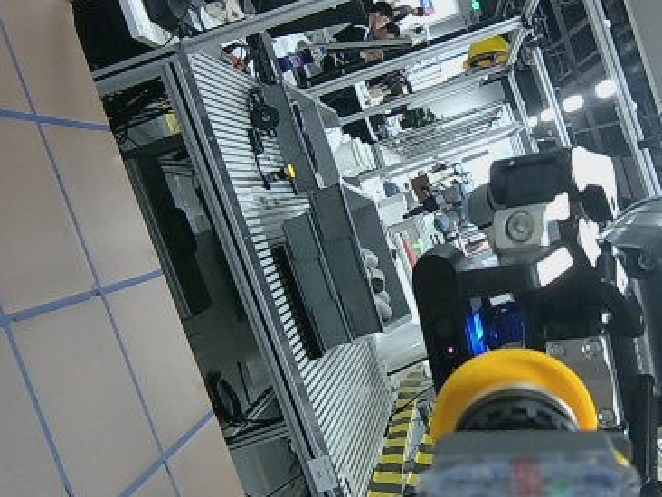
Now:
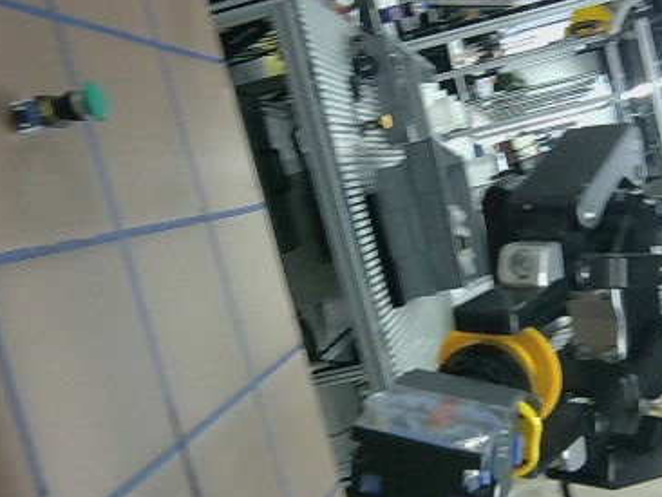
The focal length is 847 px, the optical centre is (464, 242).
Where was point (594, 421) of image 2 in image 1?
moved
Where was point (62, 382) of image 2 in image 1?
out of view
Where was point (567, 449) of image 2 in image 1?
moved
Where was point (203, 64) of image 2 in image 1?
[87, 132]
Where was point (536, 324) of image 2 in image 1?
moved
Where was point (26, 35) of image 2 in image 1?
out of view
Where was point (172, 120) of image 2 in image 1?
[56, 194]
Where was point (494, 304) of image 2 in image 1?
moved
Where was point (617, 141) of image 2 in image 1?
moved
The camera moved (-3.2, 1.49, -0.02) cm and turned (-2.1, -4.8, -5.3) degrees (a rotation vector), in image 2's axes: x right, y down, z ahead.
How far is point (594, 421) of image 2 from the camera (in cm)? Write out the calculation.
In image 1: it moved, so can't triangulate
Estimated depth ≈ 32.9 cm
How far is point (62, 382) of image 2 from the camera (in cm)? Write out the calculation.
In image 1: out of view, so can't triangulate
Estimated depth ≈ 73.4 cm
